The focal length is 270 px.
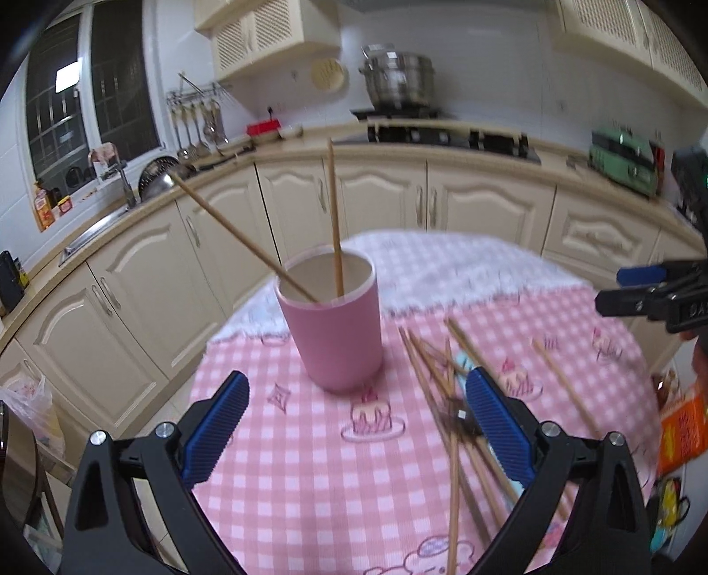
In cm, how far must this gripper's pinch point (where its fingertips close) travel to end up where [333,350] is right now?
8.3

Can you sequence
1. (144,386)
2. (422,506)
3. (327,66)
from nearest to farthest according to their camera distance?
(422,506), (144,386), (327,66)

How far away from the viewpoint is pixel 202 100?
1.139m

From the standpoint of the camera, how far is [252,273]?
132.0 centimetres

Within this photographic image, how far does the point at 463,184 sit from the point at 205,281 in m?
1.082

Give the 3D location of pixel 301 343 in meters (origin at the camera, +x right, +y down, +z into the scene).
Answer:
(-0.046, 0.039, 0.219)

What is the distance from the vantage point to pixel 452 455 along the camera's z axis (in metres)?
0.184

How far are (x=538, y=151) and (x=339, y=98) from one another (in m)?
1.086

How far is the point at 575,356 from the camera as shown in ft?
0.762

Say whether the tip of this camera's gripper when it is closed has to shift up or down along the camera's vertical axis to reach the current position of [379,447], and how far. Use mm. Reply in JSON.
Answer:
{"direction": "down", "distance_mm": 91}

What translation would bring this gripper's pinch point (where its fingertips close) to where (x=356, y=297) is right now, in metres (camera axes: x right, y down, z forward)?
(0.000, -0.034, 0.057)

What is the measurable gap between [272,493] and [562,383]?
293 mm

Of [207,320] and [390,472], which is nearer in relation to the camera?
[390,472]

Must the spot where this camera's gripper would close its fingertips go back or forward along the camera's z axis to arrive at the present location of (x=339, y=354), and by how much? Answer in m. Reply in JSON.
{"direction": "forward", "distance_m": 0.084}

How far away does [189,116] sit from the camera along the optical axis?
3.697ft

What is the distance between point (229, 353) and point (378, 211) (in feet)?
2.612

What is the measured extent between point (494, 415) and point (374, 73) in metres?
1.126

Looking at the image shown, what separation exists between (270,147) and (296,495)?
149.6cm

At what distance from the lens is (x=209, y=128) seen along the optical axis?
1.275 meters

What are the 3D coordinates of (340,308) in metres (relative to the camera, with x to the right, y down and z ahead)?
(-0.011, 0.009, 0.186)

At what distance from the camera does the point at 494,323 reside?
29.1cm

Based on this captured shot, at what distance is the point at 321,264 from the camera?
24.0 centimetres

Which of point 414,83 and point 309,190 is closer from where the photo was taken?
point 414,83

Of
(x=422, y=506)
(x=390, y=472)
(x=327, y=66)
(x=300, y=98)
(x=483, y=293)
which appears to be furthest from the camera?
(x=300, y=98)

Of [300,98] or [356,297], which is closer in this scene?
[356,297]

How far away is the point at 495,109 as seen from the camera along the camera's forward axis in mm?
912

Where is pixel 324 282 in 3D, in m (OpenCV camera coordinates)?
(-0.029, -0.012, 0.242)
